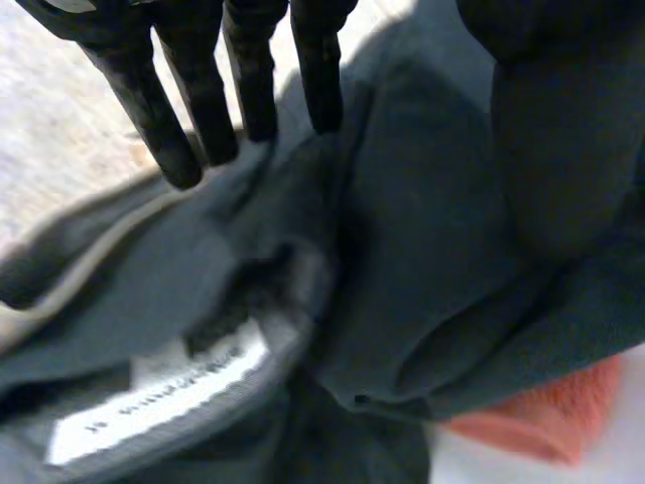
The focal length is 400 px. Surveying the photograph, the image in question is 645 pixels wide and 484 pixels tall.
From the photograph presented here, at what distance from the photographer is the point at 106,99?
0.449m

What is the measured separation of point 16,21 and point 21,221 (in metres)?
0.209

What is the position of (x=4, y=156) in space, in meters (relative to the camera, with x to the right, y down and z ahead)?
(-0.346, -0.096, 0.426)

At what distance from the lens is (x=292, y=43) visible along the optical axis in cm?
51.0

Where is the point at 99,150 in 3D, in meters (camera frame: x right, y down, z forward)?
(-0.261, -0.110, 0.456)

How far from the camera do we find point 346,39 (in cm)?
53.4

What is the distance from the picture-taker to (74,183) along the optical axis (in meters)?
0.454

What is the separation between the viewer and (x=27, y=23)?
412 mm

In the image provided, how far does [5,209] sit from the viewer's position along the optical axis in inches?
17.13

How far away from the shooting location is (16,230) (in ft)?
1.451

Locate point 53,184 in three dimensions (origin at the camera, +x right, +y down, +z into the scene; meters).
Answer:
(-0.307, -0.070, 0.447)

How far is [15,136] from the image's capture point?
1.398ft

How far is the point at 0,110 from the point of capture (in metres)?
0.417
